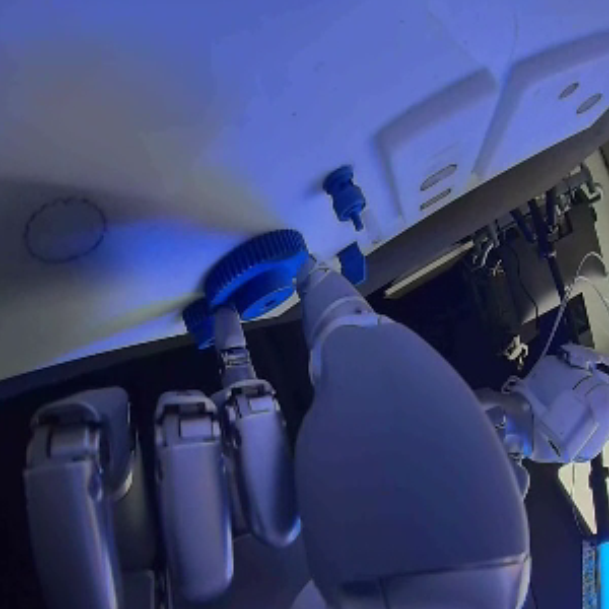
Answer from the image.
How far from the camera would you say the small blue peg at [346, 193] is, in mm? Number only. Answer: 112
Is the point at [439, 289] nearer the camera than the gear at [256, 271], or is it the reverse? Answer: gear at [256, 271]
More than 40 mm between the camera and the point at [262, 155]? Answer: Yes
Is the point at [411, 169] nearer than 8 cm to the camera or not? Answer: No
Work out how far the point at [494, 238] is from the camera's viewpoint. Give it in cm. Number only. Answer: 110
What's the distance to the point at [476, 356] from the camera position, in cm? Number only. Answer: 218
